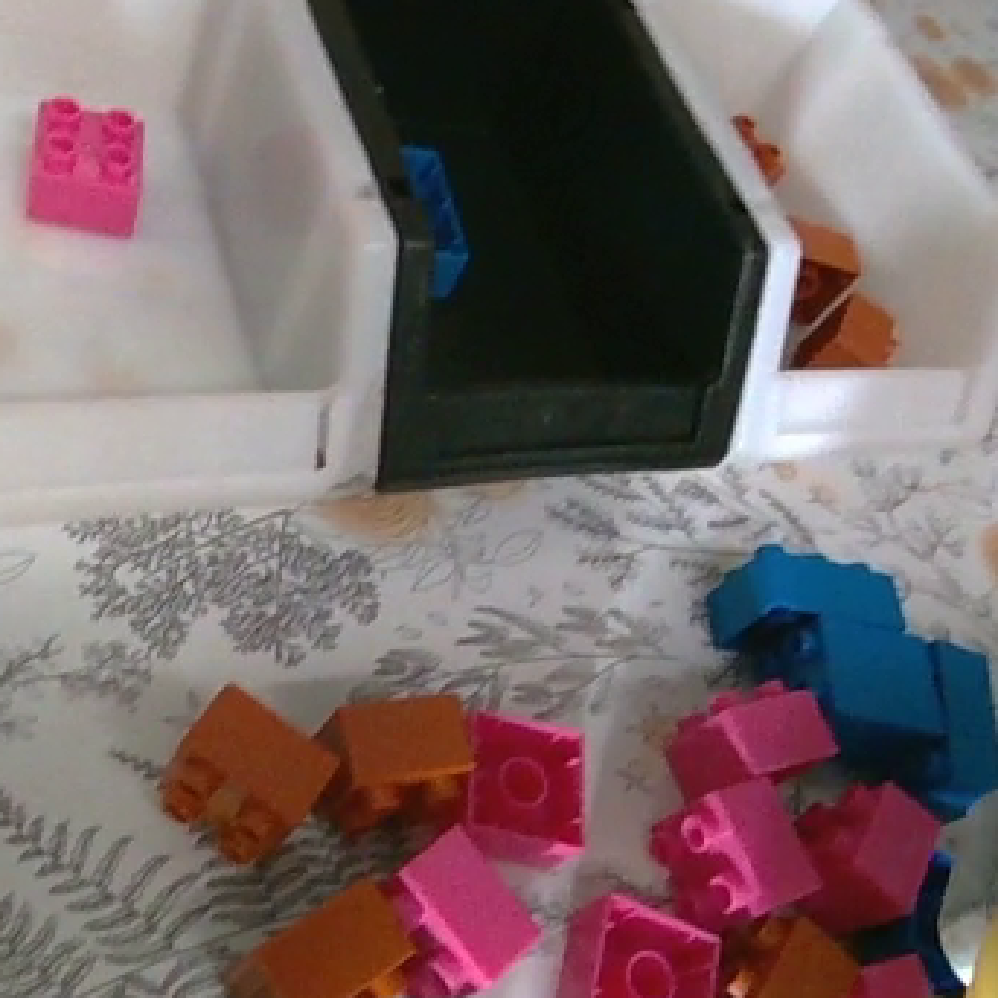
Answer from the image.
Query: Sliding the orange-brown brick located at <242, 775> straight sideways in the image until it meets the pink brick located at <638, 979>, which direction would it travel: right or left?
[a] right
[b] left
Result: [a] right
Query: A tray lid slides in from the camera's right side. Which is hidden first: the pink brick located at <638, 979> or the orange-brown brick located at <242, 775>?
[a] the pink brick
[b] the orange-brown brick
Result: [a] the pink brick
